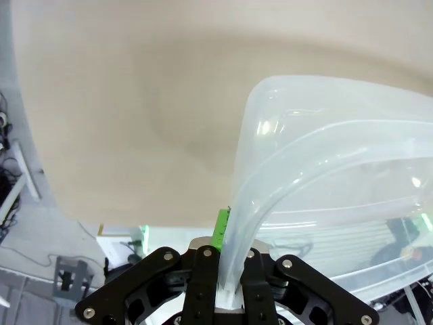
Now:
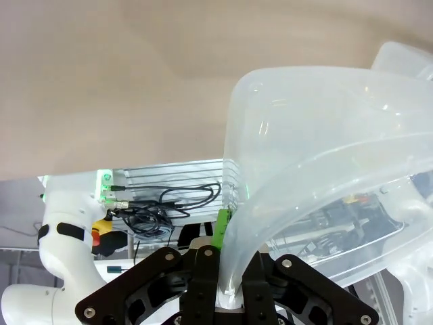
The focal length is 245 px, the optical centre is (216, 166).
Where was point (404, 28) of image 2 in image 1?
out of view
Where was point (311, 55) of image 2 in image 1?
out of view
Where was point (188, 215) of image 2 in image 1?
hidden
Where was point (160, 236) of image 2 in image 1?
hidden
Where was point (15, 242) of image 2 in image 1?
[21, 267]
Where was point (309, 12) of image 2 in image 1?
out of view
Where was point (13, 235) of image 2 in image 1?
[22, 260]
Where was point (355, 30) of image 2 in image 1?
out of view
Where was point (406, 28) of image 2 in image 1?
out of view
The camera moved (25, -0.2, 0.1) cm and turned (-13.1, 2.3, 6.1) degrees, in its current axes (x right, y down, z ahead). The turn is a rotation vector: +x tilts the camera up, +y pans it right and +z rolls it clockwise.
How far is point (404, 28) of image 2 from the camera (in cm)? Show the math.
Match in image 1: out of view, so can't triangulate
Depth ≈ 22.9 cm
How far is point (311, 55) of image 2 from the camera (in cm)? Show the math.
Match in image 1: out of view, so can't triangulate
Depth ≈ 25.7 cm
